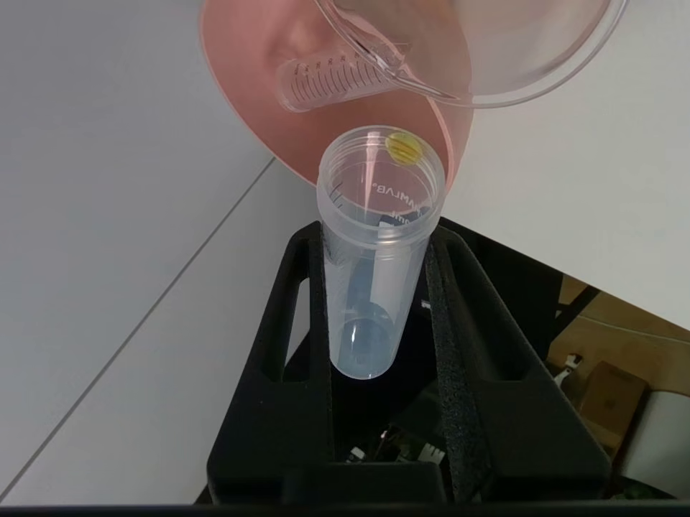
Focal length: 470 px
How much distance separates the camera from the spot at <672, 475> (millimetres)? 1480 mm
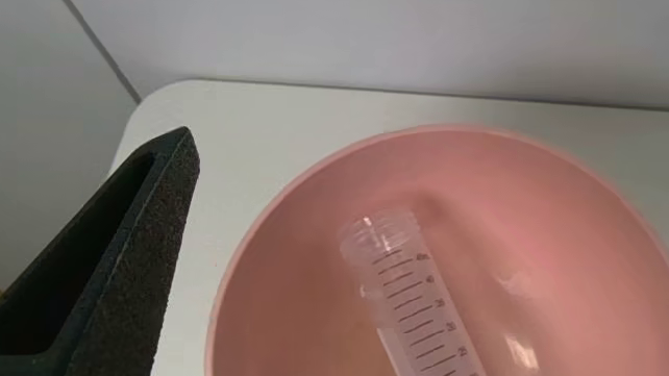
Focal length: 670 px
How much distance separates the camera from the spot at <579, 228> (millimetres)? 232 mm
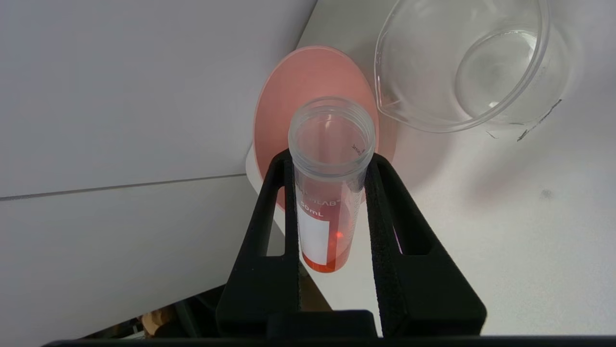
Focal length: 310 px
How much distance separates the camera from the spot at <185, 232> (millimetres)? 510 mm
